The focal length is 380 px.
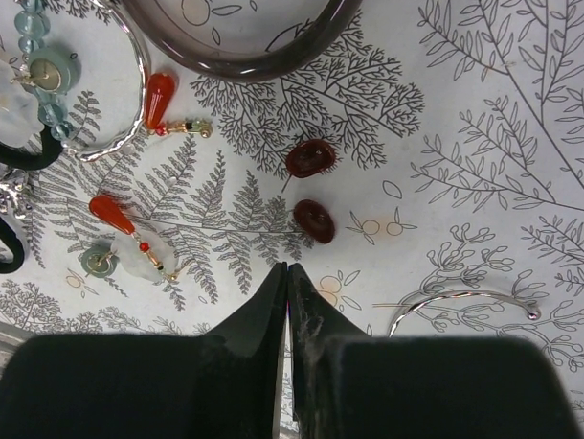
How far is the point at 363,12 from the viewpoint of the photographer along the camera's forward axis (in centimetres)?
10.9

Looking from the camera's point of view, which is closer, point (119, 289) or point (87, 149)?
point (87, 149)

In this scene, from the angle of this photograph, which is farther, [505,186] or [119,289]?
[119,289]

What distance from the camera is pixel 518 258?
0.144 metres

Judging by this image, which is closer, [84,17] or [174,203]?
[84,17]

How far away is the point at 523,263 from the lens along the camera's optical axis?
0.144 metres

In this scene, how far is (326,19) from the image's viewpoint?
10.2cm

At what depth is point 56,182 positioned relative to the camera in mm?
156

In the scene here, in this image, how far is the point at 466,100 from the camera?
0.117 meters

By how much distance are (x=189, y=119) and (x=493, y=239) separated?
0.397 feet

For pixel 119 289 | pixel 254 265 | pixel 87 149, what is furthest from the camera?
pixel 119 289

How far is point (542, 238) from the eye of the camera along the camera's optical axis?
0.138m

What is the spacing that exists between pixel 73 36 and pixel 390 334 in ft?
0.562

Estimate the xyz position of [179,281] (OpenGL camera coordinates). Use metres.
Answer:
(-0.053, -0.029, -0.175)

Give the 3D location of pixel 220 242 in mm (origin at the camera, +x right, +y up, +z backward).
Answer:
(-31, -10, -160)

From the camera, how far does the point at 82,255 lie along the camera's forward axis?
16.7 cm

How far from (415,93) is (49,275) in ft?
0.618

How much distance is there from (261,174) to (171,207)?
0.042m

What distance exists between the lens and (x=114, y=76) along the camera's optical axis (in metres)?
0.129

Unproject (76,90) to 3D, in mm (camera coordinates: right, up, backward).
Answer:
(-78, 46, -134)

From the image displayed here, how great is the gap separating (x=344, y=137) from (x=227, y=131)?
41mm

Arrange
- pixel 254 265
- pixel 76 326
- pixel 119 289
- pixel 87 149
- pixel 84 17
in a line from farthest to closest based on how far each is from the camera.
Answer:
pixel 76 326
pixel 119 289
pixel 254 265
pixel 87 149
pixel 84 17

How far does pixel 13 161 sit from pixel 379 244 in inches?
5.89
